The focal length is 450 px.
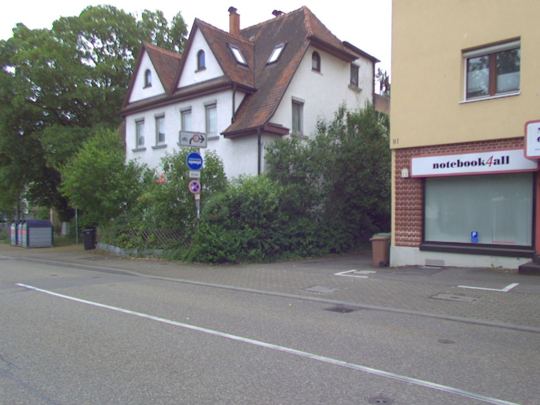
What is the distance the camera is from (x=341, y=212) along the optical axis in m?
19.0

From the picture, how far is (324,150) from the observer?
673 inches

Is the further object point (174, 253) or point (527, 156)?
point (174, 253)

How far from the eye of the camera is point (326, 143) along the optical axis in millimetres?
17277

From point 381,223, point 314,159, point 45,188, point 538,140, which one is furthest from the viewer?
point 45,188

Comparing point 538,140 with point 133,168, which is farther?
point 133,168

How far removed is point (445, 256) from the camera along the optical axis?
12354mm

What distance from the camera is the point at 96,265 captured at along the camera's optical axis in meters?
17.1

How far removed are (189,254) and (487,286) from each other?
368 inches

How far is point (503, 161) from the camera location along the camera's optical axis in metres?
11.3

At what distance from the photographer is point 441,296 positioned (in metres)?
8.84

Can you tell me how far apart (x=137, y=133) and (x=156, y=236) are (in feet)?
27.2

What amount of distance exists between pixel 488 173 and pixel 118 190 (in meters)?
14.4

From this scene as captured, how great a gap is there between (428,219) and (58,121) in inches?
1053

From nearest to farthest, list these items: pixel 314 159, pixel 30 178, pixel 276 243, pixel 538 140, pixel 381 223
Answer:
pixel 538 140, pixel 276 243, pixel 314 159, pixel 381 223, pixel 30 178

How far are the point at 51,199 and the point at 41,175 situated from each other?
3.55 meters

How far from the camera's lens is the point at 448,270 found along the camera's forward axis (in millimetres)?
12273

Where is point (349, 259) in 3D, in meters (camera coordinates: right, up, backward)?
(3.29, -2.29, -18.57)

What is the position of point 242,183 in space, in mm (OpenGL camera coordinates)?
(-1092, 722, -17943)

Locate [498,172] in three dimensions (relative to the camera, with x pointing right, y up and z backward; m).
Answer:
(5.80, 0.73, -11.36)

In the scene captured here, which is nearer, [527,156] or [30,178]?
[527,156]

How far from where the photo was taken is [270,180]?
17260mm

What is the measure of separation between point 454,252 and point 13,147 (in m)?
27.5
